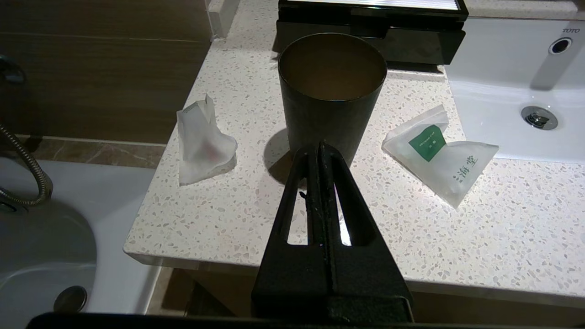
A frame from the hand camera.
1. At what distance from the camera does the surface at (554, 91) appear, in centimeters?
The camera is 56.9 centimeters from the surface at (554, 91).
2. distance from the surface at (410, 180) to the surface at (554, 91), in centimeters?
It comes to 51.5 centimeters.
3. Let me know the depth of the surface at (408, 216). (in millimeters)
I'd say 264 millimeters.
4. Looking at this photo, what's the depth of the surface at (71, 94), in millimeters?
I'd estimate 526 millimeters.
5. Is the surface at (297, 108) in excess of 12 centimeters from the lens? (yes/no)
Yes.
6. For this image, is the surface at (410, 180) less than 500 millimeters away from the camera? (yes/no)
Yes.
